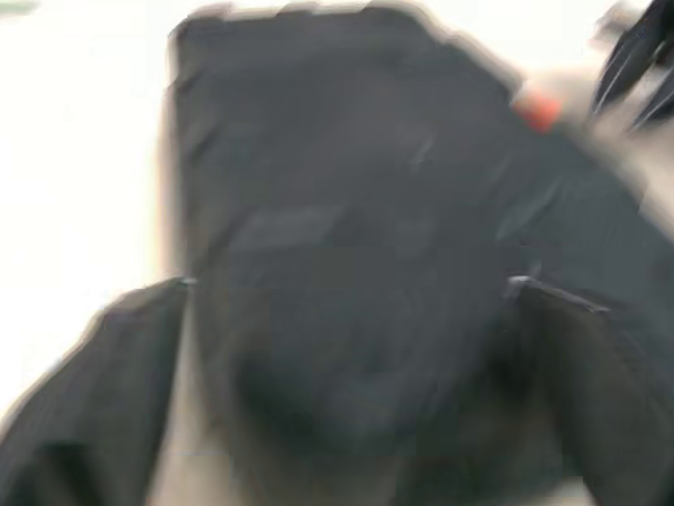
### Which is more close to camera, the spot at pixel (500,78) or the spot at pixel (515,363)?
(A) the spot at pixel (500,78) (B) the spot at pixel (515,363)
(B) the spot at pixel (515,363)

### From the camera, how far is the spot at pixel (435,424)?
(A) 1.8 inches (B) 7.0 inches (C) 0.9 inches (D) 3.5 inches
(D) 3.5 inches

### Between the spot at pixel (68,376) and the spot at pixel (413,364), which is at greater depth?
(A) the spot at pixel (68,376) (B) the spot at pixel (413,364)
(B) the spot at pixel (413,364)

### is the spot at pixel (612,333) more distant from the lens than the spot at pixel (419,130)
(A) No (B) Yes
(A) No

